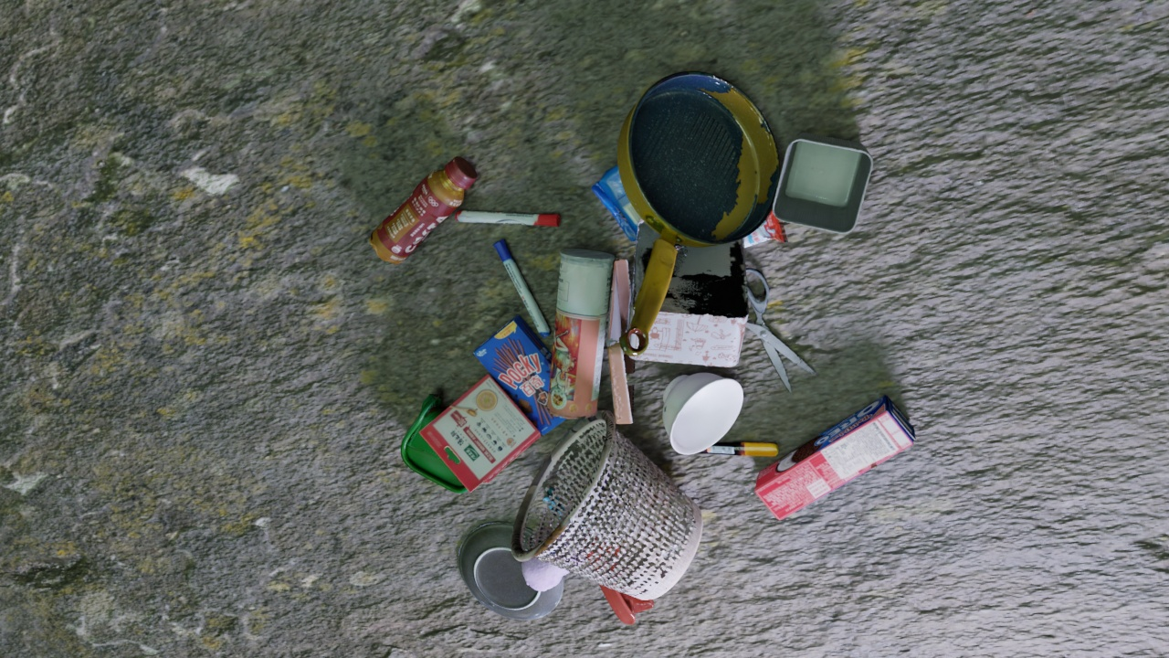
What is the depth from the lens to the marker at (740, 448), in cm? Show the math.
Edges: (704, 450), (778, 452)
True span parallel to the image plane ≈ 10.1 cm
Span in pixels = √((778 - 704)² + (452 - 450)²) = 74 px
Focal length ≈ 840 px
Distance = focal length × true span / span in pixels = 840 × 10.1 / 74 = 114.6 cm
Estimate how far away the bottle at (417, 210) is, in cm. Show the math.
Edges: (377, 254), (471, 163)
True span parallel to the image plane ≈ 17.6 cm
Span in pixels = √((471 - 377)² + (254 - 163)²) = 131 px
Distance = focal length × true span / span in pixels = 840 × 17.6 / 131 = 112.9 cm
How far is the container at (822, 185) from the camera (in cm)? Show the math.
Edges: (832, 142), (814, 228)
True span parallel to the image plane ≈ 9.8 cm
Span in pixels = √((832 - 814)² + (228 - 142)²) = 88 px
Distance = focal length × true span / span in pixels = 840 × 9.8 / 88 = 93.5 cm
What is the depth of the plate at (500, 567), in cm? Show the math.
Edges: (468, 530), (545, 616)
True span parallel to the image plane ≈ 18.0 cm
Span in pixels = √((545 - 468)² + (616 - 530)²) = 115 px
Distance = focal length × true span / span in pixels = 840 × 18.0 / 115 = 131.5 cm
